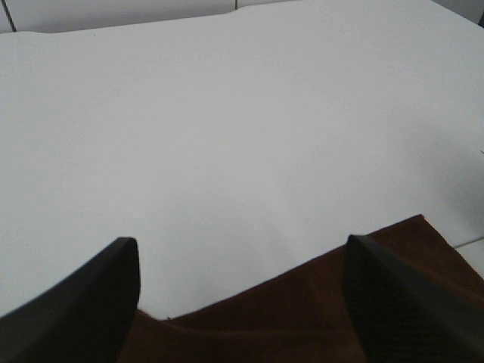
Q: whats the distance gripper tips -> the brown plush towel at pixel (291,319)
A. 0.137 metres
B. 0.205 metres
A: B
